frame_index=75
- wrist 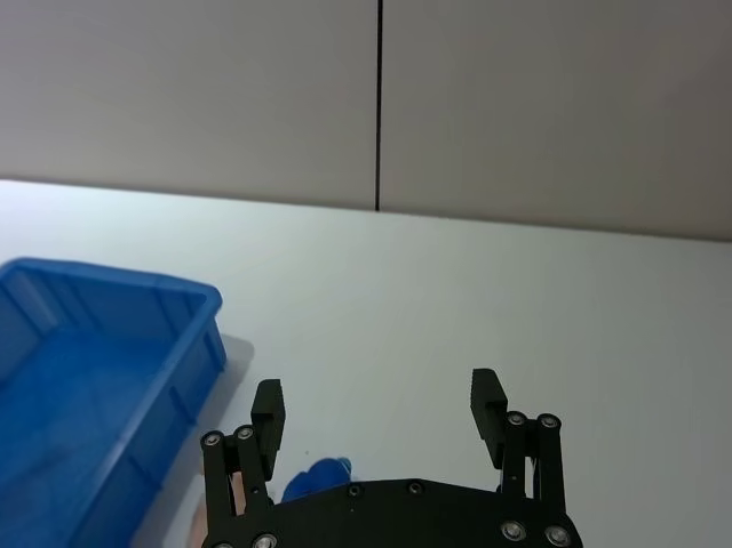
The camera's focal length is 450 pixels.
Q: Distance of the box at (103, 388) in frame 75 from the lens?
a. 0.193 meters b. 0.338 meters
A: b.
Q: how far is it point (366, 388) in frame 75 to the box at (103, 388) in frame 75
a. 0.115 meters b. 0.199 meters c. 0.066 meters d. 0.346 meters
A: b.
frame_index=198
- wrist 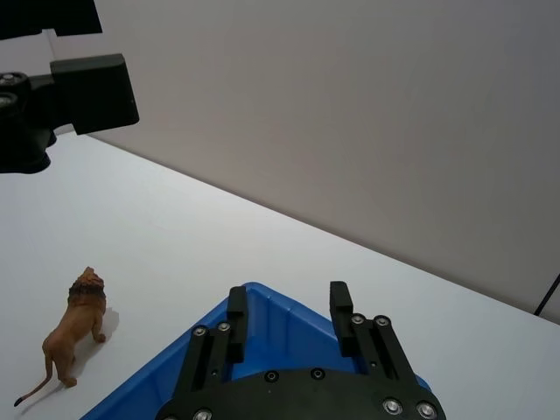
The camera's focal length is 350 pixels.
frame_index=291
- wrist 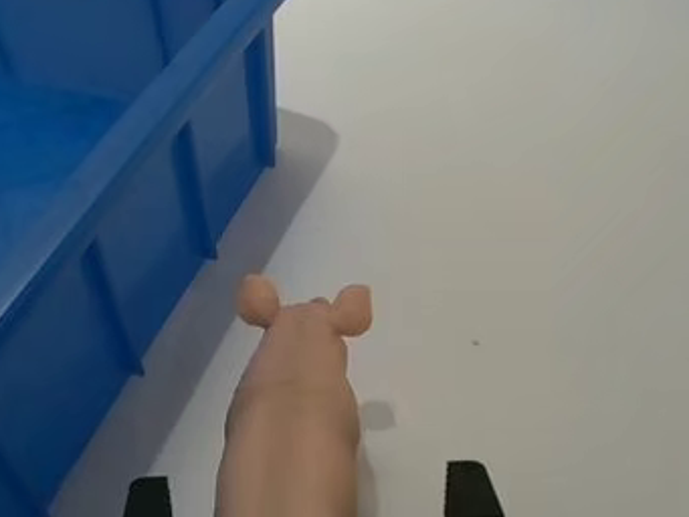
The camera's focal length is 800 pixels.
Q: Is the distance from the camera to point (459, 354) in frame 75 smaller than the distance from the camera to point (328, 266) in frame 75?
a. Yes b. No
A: a.
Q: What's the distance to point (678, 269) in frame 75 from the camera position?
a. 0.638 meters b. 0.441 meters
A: b.
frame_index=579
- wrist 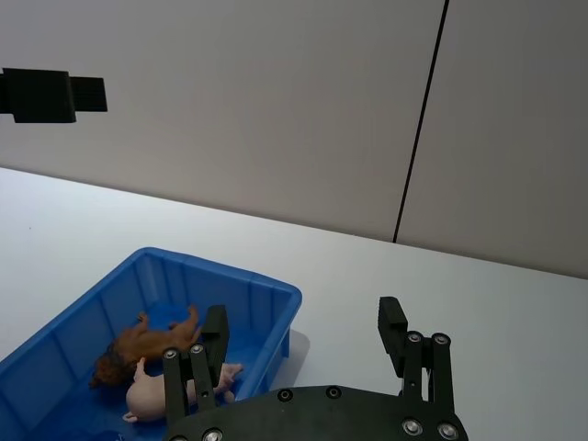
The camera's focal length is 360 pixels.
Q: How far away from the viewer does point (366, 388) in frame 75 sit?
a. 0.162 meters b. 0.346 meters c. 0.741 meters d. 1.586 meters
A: b.
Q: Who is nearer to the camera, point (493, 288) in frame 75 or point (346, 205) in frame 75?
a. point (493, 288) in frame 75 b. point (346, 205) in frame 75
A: a.
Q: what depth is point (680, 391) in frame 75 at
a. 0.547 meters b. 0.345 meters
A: b.
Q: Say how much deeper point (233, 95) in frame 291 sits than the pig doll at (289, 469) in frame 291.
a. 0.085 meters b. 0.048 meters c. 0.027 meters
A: a.
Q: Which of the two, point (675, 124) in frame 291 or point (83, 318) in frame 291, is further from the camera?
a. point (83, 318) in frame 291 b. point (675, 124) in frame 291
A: b.
